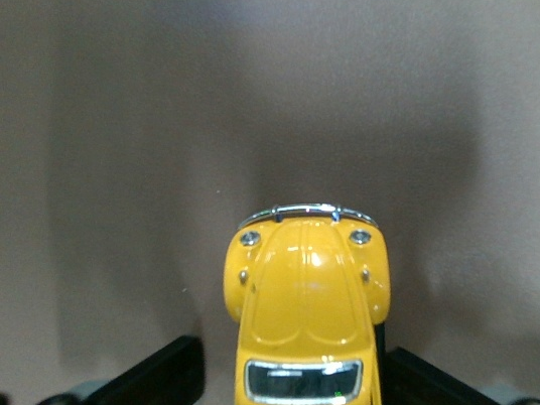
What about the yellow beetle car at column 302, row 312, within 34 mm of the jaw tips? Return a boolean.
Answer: false
